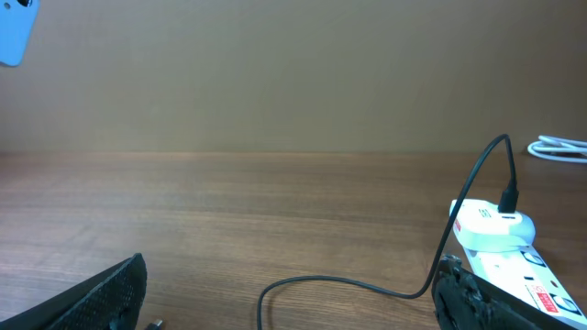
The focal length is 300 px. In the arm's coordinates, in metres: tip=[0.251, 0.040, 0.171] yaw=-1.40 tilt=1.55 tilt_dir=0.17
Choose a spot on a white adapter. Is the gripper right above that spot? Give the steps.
White adapter: at (490, 230)
Where the gripper would land: below the picture
Error right in the picture ≈ 0.194 m
Error up in the picture ≈ 0.172 m
Picture right, in the arm's axes = (cos(yaw), sin(yaw)) = (cos(-1.40), sin(-1.40)) = (0.170, -0.985)
Picture up, in the arm's axes = (-sin(yaw), cos(yaw)) = (0.985, 0.170)
Move = error right · picture right + error up · picture up = 0.194 · (0.170, -0.985) + 0.172 · (0.985, 0.170) = (0.202, -0.162) m
New position = tip + move = (0.251, 0.040) + (0.202, -0.162) = (0.453, -0.122) m
Length of the move = √(0.202² + (-0.162)²) = 0.259 m
Lined up (within 0.02 m)? 0.259 ≥ 0.02, so no
